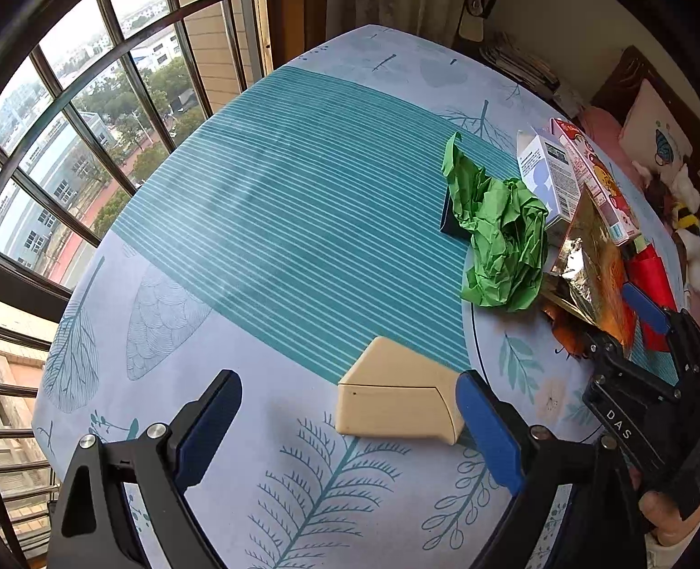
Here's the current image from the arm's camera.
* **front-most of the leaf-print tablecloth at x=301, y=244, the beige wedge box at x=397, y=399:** beige wedge box
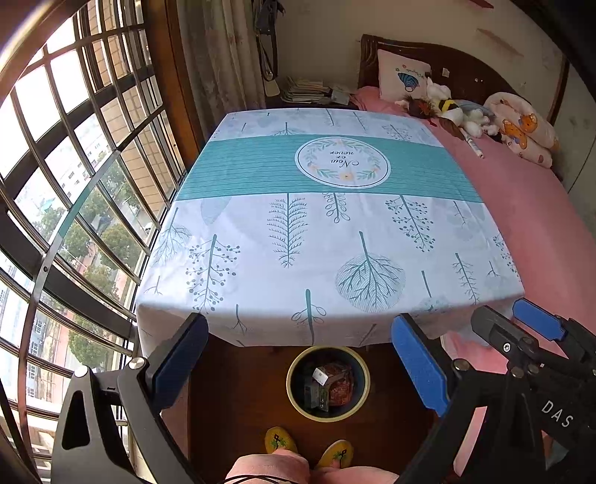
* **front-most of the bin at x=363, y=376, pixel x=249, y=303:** pixel x=249, y=303
